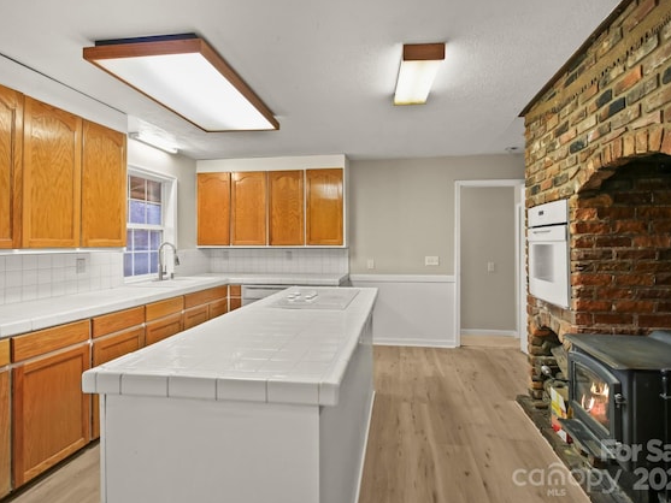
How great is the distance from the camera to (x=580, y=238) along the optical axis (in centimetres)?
212

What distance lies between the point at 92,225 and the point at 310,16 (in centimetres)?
214

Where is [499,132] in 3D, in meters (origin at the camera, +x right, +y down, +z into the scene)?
(1.60, -1.16, 3.65)

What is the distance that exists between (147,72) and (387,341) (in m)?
3.79

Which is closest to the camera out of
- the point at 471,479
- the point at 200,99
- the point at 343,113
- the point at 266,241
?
the point at 471,479

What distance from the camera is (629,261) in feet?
6.78

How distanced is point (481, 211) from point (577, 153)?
10.4 ft

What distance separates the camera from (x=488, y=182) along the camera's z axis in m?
4.60

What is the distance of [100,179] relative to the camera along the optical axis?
9.27ft

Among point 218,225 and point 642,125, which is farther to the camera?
point 218,225

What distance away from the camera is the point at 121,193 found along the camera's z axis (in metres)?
3.04

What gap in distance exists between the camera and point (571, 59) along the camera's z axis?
2.18 metres

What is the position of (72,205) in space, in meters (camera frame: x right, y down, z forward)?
(-1.80, -0.32, 2.60)

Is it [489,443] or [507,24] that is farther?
[489,443]

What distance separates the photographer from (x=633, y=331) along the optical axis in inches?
81.0

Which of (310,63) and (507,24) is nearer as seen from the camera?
(507,24)

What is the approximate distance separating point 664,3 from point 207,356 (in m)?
2.17

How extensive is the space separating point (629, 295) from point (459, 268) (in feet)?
8.47

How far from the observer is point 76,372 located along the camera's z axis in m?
2.24

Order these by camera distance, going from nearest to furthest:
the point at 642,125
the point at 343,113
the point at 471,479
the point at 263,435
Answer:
1. the point at 263,435
2. the point at 642,125
3. the point at 471,479
4. the point at 343,113

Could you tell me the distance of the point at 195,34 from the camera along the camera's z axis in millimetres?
1916

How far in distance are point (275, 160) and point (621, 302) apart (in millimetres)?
3731

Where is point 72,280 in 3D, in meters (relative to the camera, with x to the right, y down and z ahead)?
(-2.04, 0.23, 2.94)
